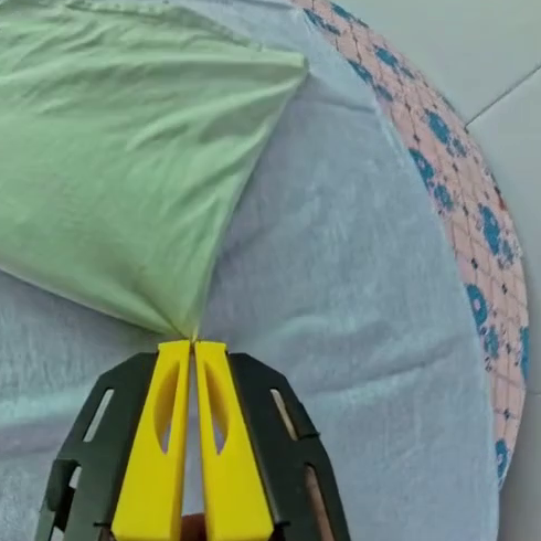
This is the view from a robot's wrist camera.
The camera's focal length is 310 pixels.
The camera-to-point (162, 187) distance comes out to 207 millimetres.
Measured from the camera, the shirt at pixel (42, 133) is 189 millimetres away.
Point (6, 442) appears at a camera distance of 111 millimetres.
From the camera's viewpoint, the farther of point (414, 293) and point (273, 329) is point (414, 293).
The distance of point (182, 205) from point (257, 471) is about 181 millimetres.
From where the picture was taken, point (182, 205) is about 207 millimetres away.
